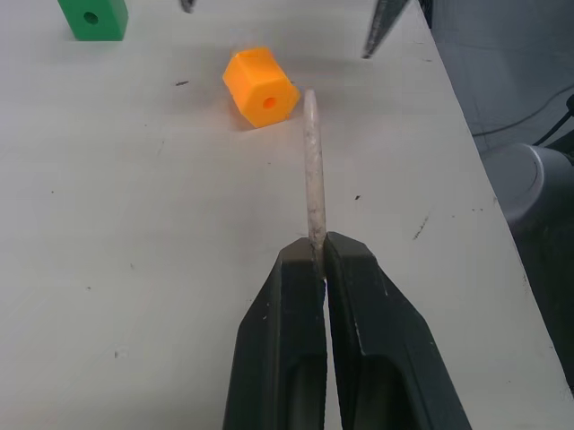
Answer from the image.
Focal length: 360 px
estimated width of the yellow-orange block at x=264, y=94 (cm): 3
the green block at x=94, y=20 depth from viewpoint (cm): 21
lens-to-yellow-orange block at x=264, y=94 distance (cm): 17
